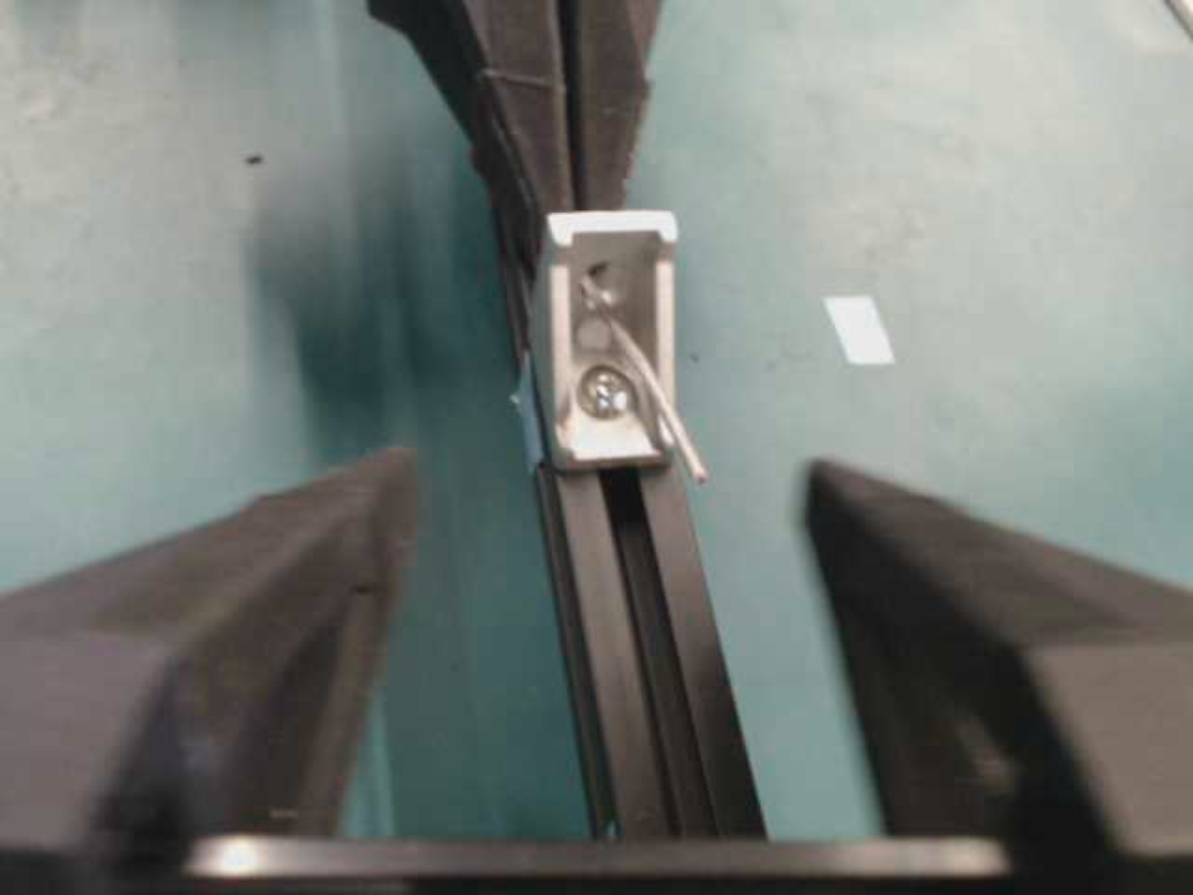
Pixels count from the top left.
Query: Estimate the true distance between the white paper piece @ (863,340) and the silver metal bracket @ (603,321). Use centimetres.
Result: Approximately 8.7 cm.
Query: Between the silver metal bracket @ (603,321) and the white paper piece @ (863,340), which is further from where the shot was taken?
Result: The white paper piece.
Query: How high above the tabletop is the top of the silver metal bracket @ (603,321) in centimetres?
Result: Approximately 6.3 cm.
